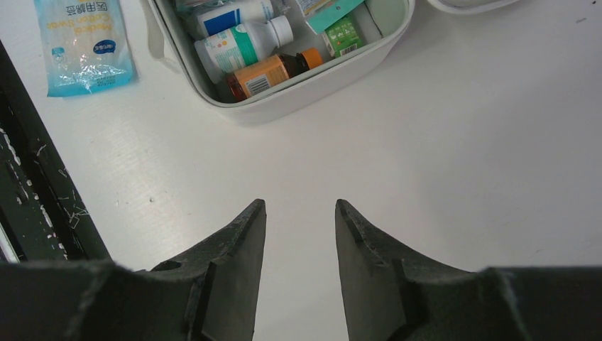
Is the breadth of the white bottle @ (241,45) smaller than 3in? Yes
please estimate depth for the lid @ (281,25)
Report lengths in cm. 32.0cm
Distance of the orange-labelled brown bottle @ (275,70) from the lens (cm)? 30.6cm
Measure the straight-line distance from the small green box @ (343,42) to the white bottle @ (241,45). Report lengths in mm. 110mm
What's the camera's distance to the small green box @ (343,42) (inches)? 13.1in
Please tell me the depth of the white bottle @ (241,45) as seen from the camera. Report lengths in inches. 12.1in
